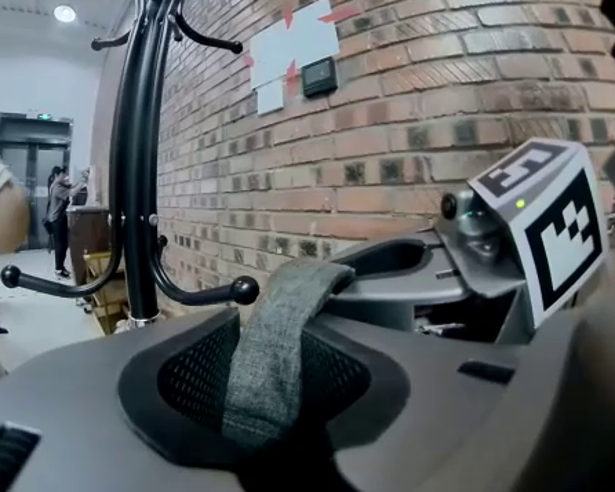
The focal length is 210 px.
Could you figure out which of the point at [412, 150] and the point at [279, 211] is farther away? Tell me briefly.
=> The point at [279, 211], I'd say.
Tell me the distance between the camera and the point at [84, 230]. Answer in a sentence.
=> Its depth is about 111.9 centimeters.
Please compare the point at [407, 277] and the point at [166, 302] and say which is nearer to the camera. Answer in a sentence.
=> That would be the point at [407, 277].
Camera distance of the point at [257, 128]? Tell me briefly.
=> Roughly 53.1 centimeters.
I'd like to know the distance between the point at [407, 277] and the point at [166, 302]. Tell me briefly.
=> 126.8 centimeters
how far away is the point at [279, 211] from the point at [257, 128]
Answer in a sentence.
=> The distance is about 25.9 centimeters.
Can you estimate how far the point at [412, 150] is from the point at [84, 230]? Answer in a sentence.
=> I get 215.7 centimeters.
